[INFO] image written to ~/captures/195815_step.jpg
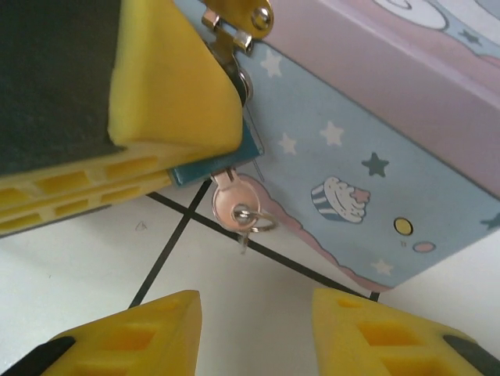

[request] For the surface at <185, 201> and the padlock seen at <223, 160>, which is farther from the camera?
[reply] The surface at <185, 201>
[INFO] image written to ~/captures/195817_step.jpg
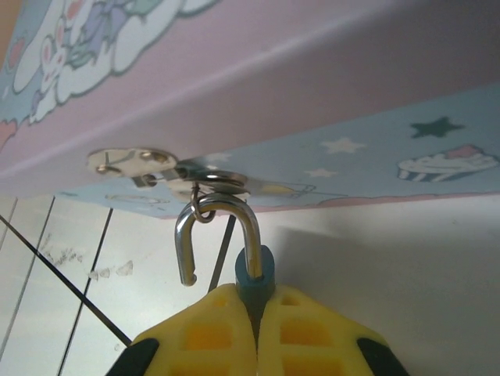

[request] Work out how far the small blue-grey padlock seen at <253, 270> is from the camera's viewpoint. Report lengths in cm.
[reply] About 8.3 centimeters
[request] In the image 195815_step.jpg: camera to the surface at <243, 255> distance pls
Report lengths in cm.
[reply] About 15.2 centimeters
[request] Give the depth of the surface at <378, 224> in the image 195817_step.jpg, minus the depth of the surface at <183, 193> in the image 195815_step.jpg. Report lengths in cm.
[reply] -7.2 centimeters
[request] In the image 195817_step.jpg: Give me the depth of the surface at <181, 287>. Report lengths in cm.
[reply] About 13.5 centimeters
